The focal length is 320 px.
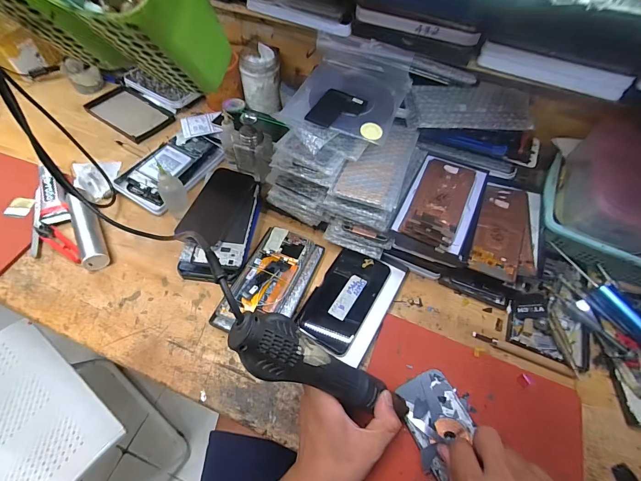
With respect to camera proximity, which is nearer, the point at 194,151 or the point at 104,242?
the point at 104,242

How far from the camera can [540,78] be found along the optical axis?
0.43 metres

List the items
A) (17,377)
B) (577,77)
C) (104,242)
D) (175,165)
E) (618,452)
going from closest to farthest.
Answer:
1. (618,452)
2. (577,77)
3. (104,242)
4. (175,165)
5. (17,377)

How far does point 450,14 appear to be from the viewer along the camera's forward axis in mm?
401

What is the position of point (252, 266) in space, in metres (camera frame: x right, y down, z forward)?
(-0.098, 0.037, 0.467)

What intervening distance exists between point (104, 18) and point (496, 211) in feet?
1.64

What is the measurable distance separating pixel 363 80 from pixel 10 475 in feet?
2.90

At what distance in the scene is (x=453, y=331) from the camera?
0.44m

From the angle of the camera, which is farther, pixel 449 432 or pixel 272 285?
pixel 272 285

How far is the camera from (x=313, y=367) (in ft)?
0.93

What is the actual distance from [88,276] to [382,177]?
1.454ft

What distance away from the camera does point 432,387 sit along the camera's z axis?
38.8 centimetres

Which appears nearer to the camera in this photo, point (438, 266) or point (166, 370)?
point (166, 370)

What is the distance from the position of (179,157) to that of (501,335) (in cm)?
58.7

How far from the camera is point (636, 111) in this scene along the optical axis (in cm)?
45.9

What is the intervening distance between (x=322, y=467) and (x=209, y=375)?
0.580 ft

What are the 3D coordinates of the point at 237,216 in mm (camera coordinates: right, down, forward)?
(-127, -37, 499)

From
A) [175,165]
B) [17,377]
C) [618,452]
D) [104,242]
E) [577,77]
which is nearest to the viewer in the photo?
[618,452]

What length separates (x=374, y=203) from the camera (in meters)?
0.41

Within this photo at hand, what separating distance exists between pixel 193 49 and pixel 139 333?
1.148ft

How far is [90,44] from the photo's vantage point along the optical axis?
30.0 centimetres

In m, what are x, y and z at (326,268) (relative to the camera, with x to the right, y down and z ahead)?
(0.009, 0.041, 0.485)

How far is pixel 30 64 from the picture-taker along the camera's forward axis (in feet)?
2.31
